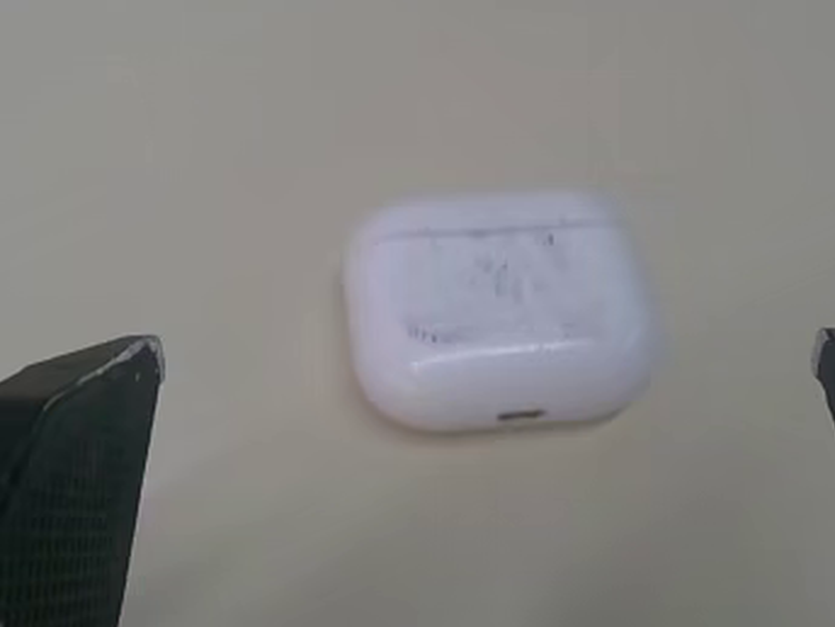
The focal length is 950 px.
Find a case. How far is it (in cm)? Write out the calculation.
Location: (498, 309)
Edge pixels: (349, 324), (648, 298)
Span in pixels = √((648 − 349)² + (324 − 298)²) = 300 px
Actual span ≈ 5.0 cm
Depth = focal length × actual span / span in pixels = 950 × 5.0 / 300 = 15.8 cm
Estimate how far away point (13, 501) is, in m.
0.065
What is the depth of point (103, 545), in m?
0.081
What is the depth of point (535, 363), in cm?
15.1
